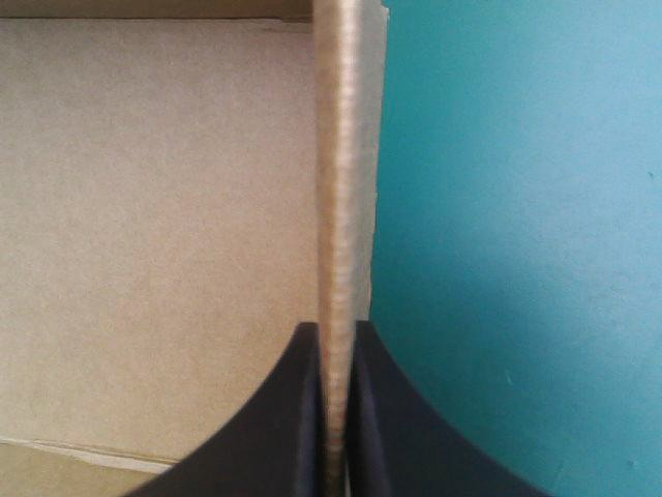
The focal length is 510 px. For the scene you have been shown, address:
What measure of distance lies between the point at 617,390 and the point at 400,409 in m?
0.280

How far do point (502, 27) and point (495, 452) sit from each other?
0.303 meters

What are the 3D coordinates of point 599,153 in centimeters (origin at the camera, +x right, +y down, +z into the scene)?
(17.7, -4.6, 33.9)

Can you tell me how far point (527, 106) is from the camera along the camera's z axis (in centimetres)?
36.9

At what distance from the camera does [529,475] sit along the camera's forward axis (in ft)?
1.028

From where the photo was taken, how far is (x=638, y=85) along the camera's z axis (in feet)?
1.109

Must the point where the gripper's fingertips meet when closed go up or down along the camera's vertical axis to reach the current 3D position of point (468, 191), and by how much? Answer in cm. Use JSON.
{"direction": "up", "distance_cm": 5.7}

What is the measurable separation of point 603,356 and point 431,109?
211 millimetres

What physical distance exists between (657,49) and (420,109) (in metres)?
0.160

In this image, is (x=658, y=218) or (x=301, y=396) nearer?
(x=301, y=396)

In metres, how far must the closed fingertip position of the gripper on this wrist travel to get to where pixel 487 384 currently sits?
0.248

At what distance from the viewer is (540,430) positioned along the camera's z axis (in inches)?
12.47

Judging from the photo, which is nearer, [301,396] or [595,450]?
[301,396]

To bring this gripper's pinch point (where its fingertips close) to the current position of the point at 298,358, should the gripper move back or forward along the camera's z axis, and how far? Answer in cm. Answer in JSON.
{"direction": "back", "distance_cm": 2.4}

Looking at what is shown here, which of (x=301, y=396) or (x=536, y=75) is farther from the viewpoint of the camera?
(x=536, y=75)

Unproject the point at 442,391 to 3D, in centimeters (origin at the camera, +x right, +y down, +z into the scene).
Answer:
(7.6, 11.3, 34.8)

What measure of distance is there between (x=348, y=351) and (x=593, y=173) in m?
0.300

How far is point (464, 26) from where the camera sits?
0.407m

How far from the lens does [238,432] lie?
0.243 feet

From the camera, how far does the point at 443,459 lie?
0.222ft

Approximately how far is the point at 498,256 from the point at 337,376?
0.281 meters

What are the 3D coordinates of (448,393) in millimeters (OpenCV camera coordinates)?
(80, 114, 346)

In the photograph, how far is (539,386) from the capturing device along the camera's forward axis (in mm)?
322

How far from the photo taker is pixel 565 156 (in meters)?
0.348

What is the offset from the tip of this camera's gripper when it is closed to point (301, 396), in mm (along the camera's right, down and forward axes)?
(-6, -4, -37)
